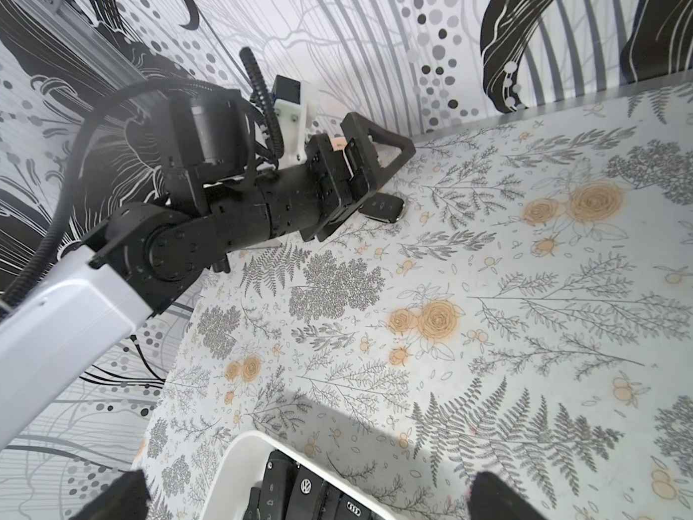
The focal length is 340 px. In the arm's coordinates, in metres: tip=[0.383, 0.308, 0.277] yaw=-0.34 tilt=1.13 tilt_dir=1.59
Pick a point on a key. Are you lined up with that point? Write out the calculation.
Key: at (383, 206)
Going straight down, the gripper lands at: (498, 511)
Offset right in the picture ≈ -0.048 m
Offset up in the picture ≈ 0.326 m
Picture right, in the arm's axes = (cos(yaw), sin(yaw)) = (cos(-0.34), sin(-0.34)) = (0.943, -0.333)
Picture up, in the arm's axes = (-sin(yaw), cos(yaw)) = (0.333, 0.943)
Move = offset right × picture right + offset up × picture up = -0.048 × (0.943, -0.333) + 0.326 × (0.333, 0.943) = (0.063, 0.323) m
Target = tip + move = (0.383, 0.308) + (0.063, 0.323) = (0.446, 0.631) m
Distance to move = √(0.063² + 0.323²) = 0.329 m
Lined up (within 0.02 m)? 0.329 ≥ 0.02, so no
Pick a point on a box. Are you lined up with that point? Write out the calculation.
Box: at (217, 498)
Going straight down, the gripper lands at: (498, 511)
Offset right in the picture ≈ -0.287 m
Offset up in the picture ≈ 0.012 m
Picture right, in the arm's axes = (cos(yaw), sin(yaw)) = (cos(-0.34), sin(-0.34)) = (0.943, -0.333)
Picture up, in the arm's axes = (-sin(yaw), cos(yaw)) = (0.333, 0.943)
Move = offset right × picture right + offset up × picture up = -0.287 × (0.943, -0.333) + 0.012 × (0.333, 0.943) = (-0.267, 0.107) m
Target = tip + move = (0.383, 0.308) + (-0.267, 0.107) = (0.116, 0.415) m
Distance to move = √((-0.267)² + 0.107²) = 0.288 m
Lined up (within 0.02 m)? 0.288 ≥ 0.02, so no
